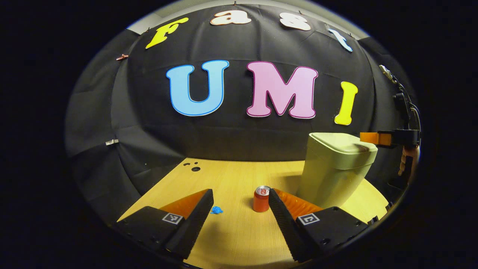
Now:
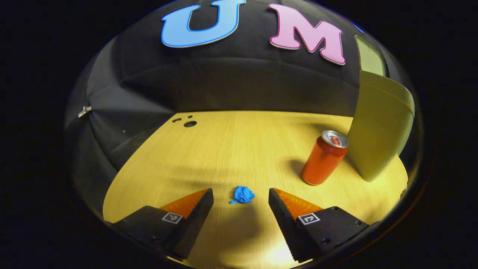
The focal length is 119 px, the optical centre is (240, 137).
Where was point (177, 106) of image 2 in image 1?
[187, 152]
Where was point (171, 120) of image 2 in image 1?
[183, 163]
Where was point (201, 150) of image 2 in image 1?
[200, 188]
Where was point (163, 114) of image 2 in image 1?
[176, 157]
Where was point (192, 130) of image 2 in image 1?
[197, 174]
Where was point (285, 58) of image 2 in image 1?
[259, 124]
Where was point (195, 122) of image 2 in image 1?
[199, 168]
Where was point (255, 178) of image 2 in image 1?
[226, 206]
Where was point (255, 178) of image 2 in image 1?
[225, 206]
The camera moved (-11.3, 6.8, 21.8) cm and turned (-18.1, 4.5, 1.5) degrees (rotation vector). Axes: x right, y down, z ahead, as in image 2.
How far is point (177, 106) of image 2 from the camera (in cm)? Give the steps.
In image 1: (187, 152)
Lens distortion: too large to triangulate
Depth ≈ 47.0 cm
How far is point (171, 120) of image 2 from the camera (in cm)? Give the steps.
In image 1: (183, 163)
Lens distortion: too large to triangulate
Depth ≈ 47.4 cm
